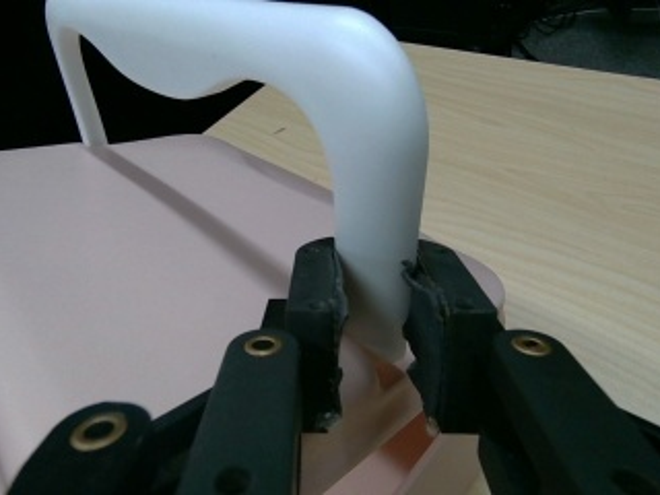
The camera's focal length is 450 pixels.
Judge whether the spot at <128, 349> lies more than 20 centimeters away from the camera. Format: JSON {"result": false}
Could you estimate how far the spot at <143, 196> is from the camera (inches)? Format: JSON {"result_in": 7.3}
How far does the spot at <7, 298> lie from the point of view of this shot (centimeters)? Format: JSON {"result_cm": 12.3}
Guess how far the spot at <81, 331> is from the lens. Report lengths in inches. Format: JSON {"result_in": 4.2}
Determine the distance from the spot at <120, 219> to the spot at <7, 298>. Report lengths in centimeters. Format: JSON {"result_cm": 5.6}
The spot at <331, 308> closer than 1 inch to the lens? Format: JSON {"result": false}
